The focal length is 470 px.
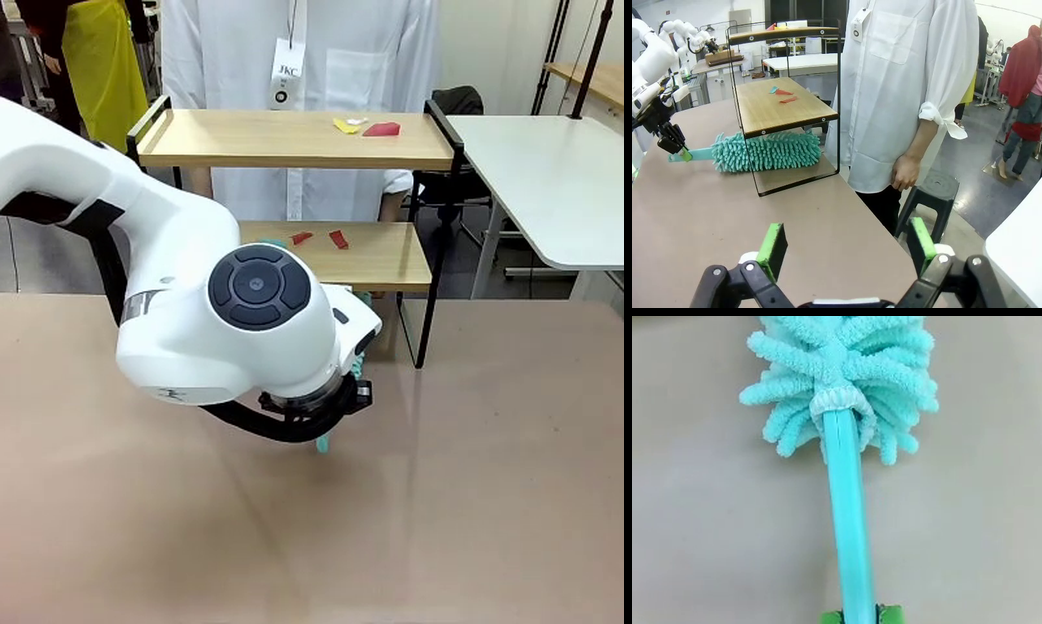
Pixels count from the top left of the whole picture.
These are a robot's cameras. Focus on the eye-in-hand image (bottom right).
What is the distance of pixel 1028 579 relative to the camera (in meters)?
0.215

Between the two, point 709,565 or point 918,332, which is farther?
point 709,565

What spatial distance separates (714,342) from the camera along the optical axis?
22.6 cm

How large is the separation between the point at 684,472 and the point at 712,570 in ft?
0.156

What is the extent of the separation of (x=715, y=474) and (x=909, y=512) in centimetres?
9.2

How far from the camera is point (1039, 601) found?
0.701 ft

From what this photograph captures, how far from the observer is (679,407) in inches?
8.54

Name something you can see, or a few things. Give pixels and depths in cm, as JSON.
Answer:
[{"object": "teal duster", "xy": [837, 343], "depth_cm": 14.3}]

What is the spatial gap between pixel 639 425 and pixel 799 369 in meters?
0.110

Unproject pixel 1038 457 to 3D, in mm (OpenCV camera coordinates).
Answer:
(105, -7, 229)

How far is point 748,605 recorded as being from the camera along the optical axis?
201 mm

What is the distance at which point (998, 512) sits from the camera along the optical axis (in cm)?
22.1

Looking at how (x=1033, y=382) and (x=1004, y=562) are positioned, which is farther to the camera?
(x=1033, y=382)

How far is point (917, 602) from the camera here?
0.684 ft

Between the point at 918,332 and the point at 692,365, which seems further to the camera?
the point at 692,365

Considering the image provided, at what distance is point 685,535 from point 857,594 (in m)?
0.106

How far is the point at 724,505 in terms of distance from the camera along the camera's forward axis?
210mm

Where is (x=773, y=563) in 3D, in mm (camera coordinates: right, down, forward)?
(-28, 42, 206)
